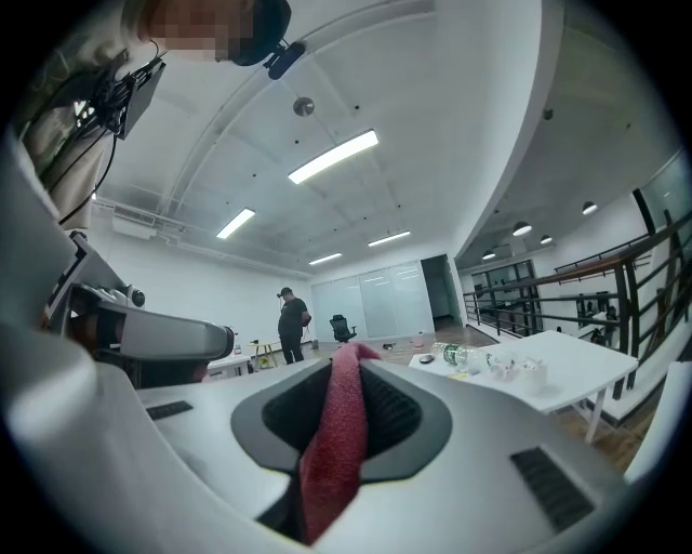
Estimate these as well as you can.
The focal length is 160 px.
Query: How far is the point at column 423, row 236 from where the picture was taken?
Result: 4.84 m.
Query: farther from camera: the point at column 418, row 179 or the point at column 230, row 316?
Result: The point at column 230, row 316.
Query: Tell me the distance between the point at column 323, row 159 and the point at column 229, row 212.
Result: 2.99 m.
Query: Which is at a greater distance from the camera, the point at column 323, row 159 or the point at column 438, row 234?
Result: The point at column 438, row 234.
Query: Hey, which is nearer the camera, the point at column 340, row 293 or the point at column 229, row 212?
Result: The point at column 229, row 212.
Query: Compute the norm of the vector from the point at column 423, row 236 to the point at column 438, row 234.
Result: 0.48 m.
